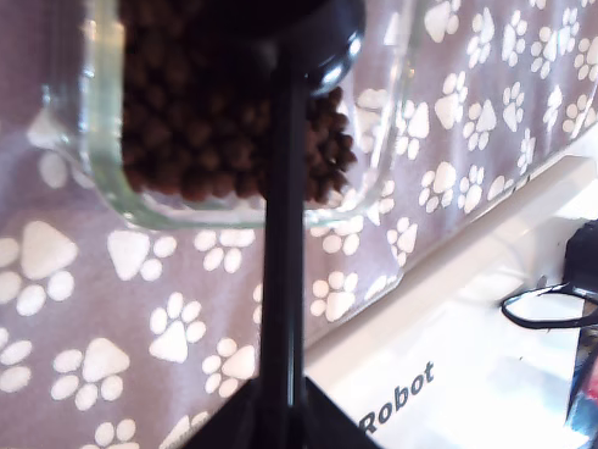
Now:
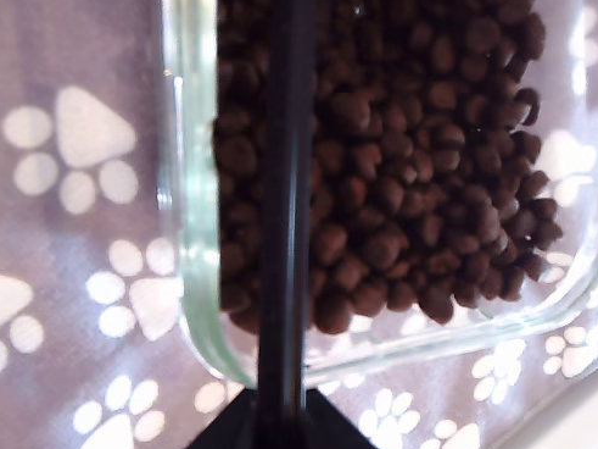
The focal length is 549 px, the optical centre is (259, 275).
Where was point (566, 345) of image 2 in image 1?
[330, 288]
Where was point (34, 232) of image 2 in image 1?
out of view
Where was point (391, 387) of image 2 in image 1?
[183, 291]
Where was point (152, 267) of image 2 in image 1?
out of view
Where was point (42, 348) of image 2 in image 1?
out of view
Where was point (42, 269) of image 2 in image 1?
out of view
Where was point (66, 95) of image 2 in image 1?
out of view
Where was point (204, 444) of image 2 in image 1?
on the gripper
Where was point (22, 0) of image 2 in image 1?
out of view
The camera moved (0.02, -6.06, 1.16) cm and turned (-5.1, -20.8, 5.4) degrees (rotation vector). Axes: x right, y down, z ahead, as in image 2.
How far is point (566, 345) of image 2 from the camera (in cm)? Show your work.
Match in image 1: (330, 288)
Lens distortion: small
With the camera's turn undone = (330, 288) rotated by (5.1, 20.8, -5.4) degrees = (552, 219)
Parallax in y = 219 - 345 = -126 px
Pixels from centre = 219 - 275 = -56 px
Depth = (focal length * move down - pixels from centre * move ahead) / parallax = (549 * (-6.06) - (-56) * 1.16) / (-126) = (-3326.94 - (-64.96)) / (-126) = -3261.98 / (-126) = 25.9 cm
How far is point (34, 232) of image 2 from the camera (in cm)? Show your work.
Match in image 1: out of view, so can't triangulate
Depth ~ 14.5 cm
